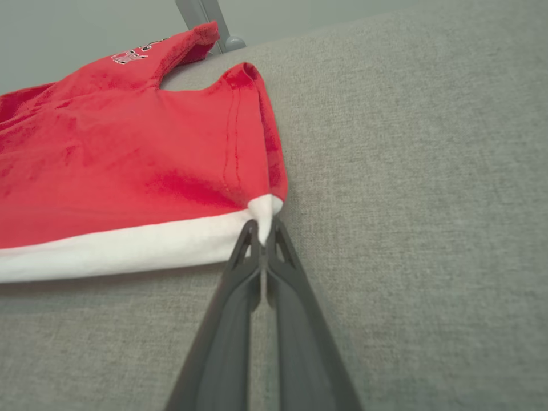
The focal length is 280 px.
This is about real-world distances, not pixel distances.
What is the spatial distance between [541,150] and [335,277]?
10.5cm

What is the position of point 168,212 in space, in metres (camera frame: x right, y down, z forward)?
(-0.052, 0.004, 0.136)

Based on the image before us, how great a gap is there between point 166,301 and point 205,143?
0.09 meters

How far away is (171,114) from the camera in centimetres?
18.2

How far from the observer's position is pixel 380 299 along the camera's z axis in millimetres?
105

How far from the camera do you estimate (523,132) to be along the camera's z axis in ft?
0.43

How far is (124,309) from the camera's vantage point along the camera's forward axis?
0.12m

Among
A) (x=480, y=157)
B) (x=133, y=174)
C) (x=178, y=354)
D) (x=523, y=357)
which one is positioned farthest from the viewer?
(x=133, y=174)

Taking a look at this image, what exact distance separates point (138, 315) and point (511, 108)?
0.20 metres

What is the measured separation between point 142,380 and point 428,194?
0.14 metres

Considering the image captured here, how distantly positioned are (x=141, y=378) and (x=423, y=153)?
15.5cm

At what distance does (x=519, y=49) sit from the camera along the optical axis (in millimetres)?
163

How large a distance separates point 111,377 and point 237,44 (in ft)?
1.93

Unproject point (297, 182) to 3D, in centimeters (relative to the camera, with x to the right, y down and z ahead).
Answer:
(1.2, -1.1, 14.2)

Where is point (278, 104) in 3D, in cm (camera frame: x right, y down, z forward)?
(0.3, -6.5, 18.2)

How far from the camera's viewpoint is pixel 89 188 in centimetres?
15.9

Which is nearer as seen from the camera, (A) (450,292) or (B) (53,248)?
(A) (450,292)

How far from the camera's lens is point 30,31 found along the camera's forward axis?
523mm

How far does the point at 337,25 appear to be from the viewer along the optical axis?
0.23 metres

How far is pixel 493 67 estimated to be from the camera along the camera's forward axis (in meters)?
0.16

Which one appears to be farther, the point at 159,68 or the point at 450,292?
the point at 159,68

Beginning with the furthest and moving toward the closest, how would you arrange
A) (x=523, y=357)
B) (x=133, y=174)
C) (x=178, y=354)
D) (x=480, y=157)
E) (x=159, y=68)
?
(x=159, y=68) > (x=133, y=174) > (x=480, y=157) > (x=178, y=354) > (x=523, y=357)

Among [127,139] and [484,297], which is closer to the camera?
[484,297]
